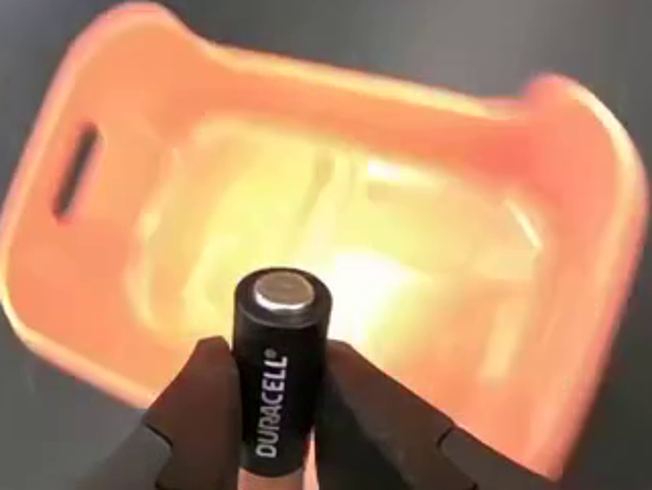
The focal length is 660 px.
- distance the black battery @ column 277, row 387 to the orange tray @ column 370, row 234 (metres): 0.14
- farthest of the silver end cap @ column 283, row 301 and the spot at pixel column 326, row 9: spot at pixel column 326, row 9
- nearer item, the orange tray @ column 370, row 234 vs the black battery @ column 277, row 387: black battery
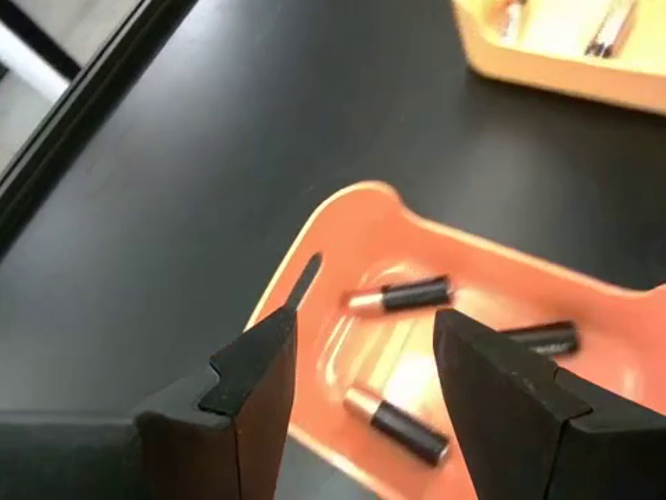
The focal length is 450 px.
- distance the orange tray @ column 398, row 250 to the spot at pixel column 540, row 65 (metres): 0.12
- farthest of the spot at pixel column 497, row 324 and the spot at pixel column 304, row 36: spot at pixel column 304, row 36
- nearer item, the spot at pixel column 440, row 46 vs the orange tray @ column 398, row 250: orange tray @ column 398, row 250
